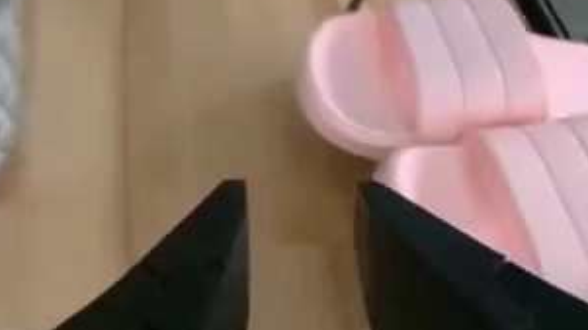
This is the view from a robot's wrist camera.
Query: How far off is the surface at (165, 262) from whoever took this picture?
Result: Around 7.4 centimetres.
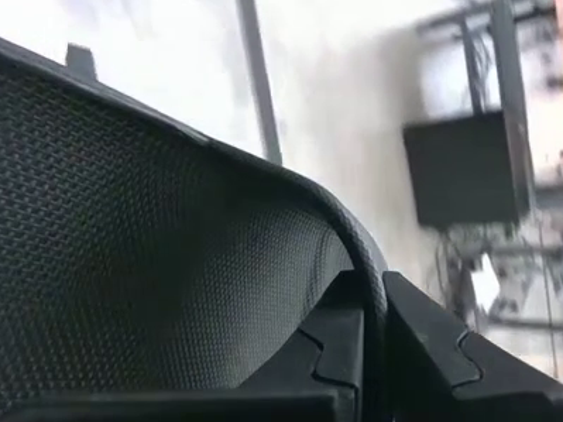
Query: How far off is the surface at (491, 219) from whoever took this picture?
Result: Around 226.1 centimetres.
